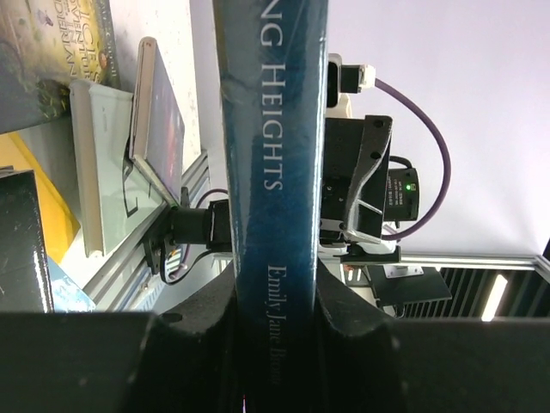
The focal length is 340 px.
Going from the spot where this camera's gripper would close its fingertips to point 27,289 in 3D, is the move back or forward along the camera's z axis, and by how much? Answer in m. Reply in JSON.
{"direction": "forward", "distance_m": 0.048}

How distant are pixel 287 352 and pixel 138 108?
354mm

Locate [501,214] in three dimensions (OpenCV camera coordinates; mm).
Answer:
(592, 18, 891)

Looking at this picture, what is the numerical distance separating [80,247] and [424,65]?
74.7 centimetres

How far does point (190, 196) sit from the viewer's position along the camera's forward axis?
0.711m

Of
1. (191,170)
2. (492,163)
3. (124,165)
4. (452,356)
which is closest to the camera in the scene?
(452,356)

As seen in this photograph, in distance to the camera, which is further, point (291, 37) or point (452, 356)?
point (291, 37)

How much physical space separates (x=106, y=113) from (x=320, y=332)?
0.970 feet

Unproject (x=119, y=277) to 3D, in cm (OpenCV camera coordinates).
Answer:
(-20.0, 8.6, 41.6)

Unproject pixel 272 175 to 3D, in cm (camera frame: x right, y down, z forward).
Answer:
(-0.2, -0.7, 7.2)

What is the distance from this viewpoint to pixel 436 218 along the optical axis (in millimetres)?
913

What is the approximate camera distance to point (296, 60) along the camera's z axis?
0.063 meters

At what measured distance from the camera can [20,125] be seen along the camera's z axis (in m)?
0.219

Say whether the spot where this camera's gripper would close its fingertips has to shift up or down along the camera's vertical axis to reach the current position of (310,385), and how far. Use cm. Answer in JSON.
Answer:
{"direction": "down", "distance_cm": 3.0}

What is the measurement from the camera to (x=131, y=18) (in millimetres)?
426

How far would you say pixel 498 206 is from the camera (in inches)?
34.70

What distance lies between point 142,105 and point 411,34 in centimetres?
60.7

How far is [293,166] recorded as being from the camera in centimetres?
7.2

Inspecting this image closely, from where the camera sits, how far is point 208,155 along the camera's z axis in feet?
2.787

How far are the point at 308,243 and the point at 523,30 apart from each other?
2.891 feet

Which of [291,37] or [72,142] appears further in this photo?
[72,142]

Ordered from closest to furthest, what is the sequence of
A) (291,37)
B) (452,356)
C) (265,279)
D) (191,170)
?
(452,356), (291,37), (265,279), (191,170)

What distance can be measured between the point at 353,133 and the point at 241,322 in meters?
0.220

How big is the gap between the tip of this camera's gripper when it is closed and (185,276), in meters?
0.558

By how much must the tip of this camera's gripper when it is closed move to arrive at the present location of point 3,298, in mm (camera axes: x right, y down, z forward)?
(-150, 31, 33)

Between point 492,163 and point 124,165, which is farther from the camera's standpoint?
point 492,163

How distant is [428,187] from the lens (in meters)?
0.871
